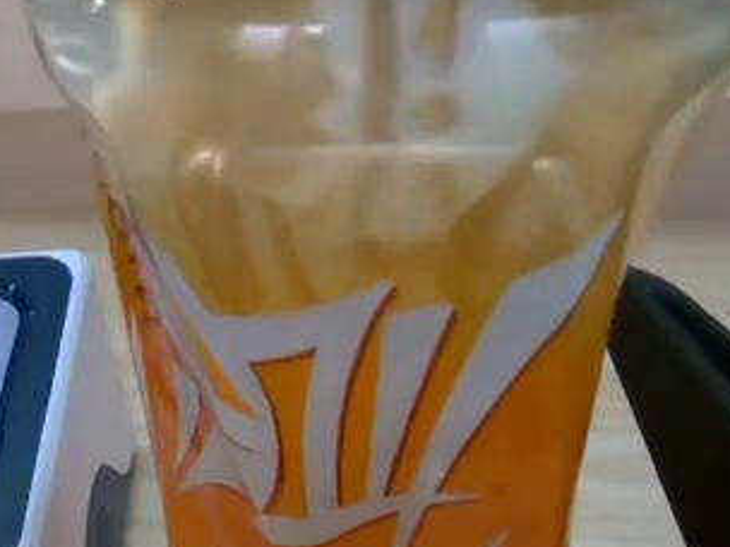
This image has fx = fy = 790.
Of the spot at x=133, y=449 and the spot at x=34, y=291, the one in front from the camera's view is the spot at x=34, y=291.
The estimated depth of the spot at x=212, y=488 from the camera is 3.5 inches.
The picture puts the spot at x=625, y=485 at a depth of 8.7 inches.
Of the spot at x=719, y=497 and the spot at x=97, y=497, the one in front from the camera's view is the spot at x=719, y=497.
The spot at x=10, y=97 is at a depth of 17.7 inches.
